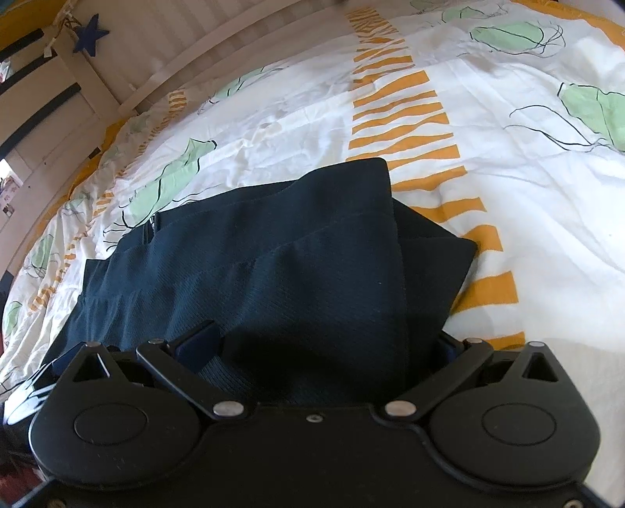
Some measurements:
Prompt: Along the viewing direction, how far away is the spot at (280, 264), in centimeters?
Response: 13.7

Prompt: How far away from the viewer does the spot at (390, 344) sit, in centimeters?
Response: 10.1

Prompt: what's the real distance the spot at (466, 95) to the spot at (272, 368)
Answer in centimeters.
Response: 28.4

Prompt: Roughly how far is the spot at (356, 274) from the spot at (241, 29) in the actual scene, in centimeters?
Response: 124.0

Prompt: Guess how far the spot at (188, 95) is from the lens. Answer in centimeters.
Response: 102.1

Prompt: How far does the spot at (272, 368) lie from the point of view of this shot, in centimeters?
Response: 11.5

